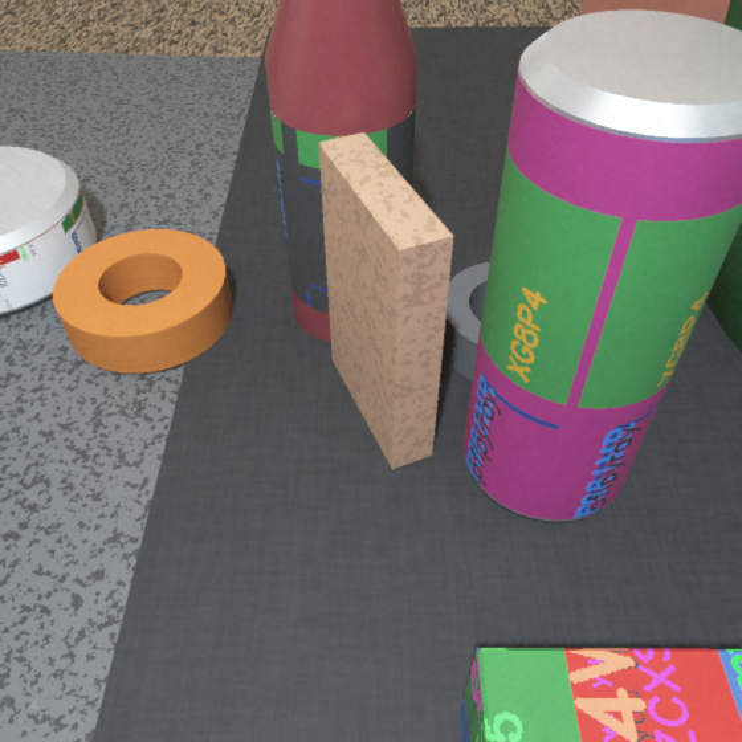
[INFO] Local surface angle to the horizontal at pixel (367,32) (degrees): 70
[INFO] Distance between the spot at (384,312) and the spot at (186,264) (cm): 11.9
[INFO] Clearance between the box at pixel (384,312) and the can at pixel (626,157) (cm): 1.0
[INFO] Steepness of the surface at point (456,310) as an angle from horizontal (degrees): 0
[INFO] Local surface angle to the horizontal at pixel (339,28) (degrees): 70
